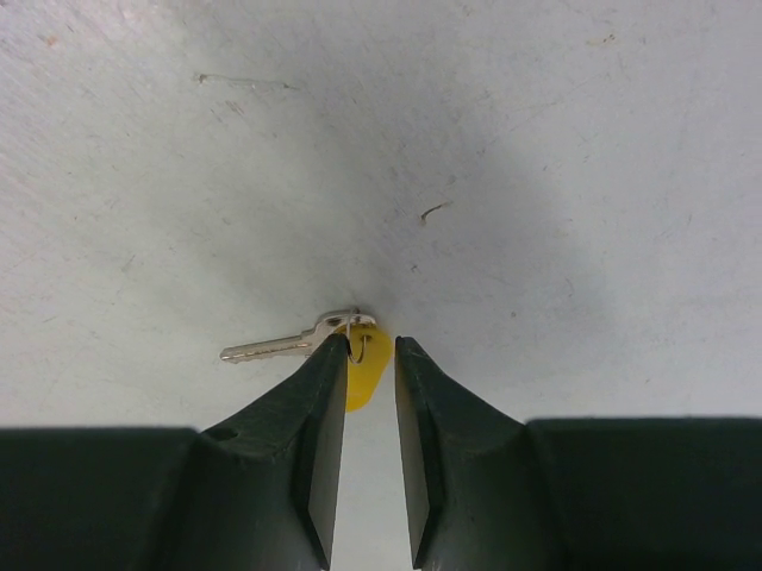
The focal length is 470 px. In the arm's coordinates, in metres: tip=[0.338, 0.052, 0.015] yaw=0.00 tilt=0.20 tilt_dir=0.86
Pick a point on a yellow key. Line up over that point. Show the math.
Yellow key: at (374, 356)
Where the gripper would land: (366, 328)
Gap right in the image ≈ 0.002 m
Gap up in the image ≈ -0.015 m
Image right, in the arm's axes = (cos(yaw), sin(yaw)) = (cos(0.00), sin(0.00)) = (1.000, 0.000)
Image up, in the arm's axes = (-sin(yaw), cos(yaw)) = (0.000, 1.000)
Move = gap right × image right + gap up × image up = 0.002 × (1.000, 0.000) + (-0.015) × (0.000, 1.000) = (0.002, -0.015) m
Target = tip + move = (0.338, 0.052) + (0.002, -0.015) = (0.340, 0.037) m
Distance to move = √(0.002² + (-0.015)²) = 0.015 m
Lined up already (within 0.02 m)? 0.015 < 0.02, so yes
